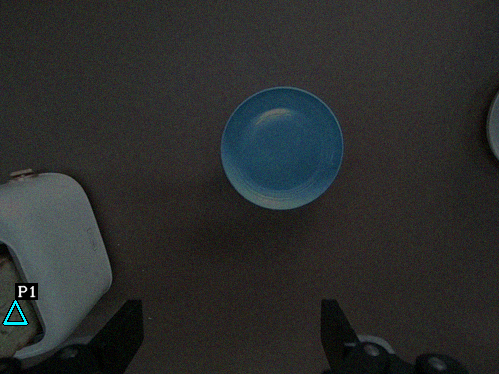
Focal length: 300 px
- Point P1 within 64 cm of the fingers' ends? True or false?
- True
